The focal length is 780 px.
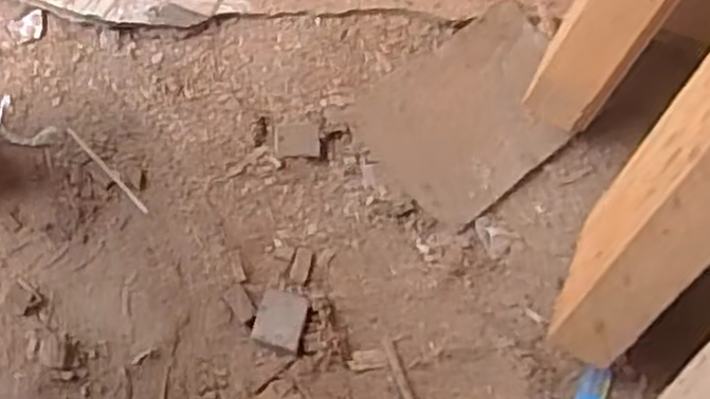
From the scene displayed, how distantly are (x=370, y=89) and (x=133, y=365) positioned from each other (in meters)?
0.313

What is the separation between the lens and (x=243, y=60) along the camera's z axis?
695 mm

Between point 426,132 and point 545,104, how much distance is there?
0.094m

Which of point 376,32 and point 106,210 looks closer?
point 106,210

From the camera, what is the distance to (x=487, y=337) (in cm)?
63.3

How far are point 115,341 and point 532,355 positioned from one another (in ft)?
1.004

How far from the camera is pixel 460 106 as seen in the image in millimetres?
717

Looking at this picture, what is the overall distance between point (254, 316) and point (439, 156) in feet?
0.688

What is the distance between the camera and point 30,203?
1.991 ft

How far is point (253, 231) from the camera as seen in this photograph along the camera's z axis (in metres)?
0.646

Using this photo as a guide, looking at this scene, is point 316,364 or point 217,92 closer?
point 316,364

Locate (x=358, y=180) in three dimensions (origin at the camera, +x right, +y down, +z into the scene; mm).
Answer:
(-1, -17, 681)

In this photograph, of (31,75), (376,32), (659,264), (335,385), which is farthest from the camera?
(376,32)

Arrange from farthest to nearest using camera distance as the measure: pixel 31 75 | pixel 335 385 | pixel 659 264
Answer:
pixel 31 75 > pixel 335 385 > pixel 659 264

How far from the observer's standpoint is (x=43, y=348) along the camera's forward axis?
555 millimetres

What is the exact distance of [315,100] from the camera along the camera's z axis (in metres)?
0.692

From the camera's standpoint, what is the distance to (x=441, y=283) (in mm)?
651

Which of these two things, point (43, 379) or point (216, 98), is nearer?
point (43, 379)

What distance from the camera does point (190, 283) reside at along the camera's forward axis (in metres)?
0.614

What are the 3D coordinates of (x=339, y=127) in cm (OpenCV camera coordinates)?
(-1.6, -6.3, 69.0)

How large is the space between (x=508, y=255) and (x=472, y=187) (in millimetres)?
61

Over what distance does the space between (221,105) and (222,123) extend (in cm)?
1.7

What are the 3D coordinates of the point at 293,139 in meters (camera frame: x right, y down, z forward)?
(-0.055, -0.052, 0.682)
